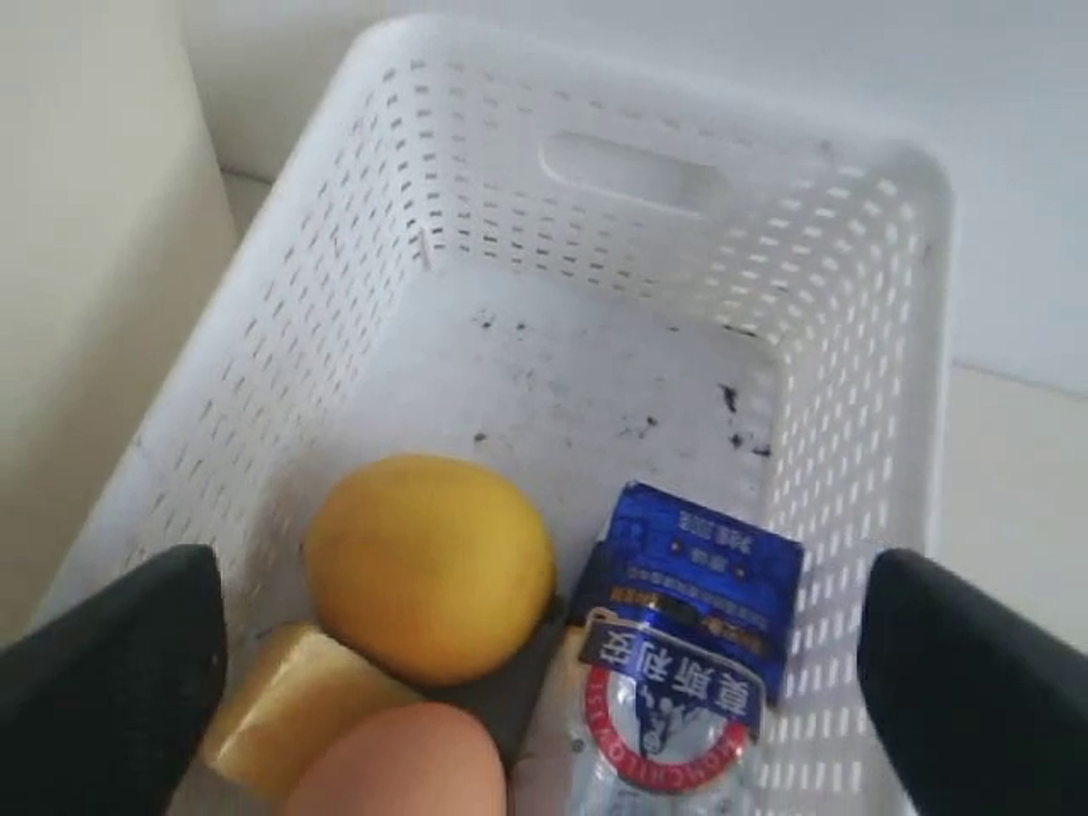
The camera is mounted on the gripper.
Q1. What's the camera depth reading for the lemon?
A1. 18.4 cm

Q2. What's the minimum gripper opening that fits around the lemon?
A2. 5.8 cm

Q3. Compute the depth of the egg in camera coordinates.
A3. 15.9 cm

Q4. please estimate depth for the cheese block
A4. 17.5 cm

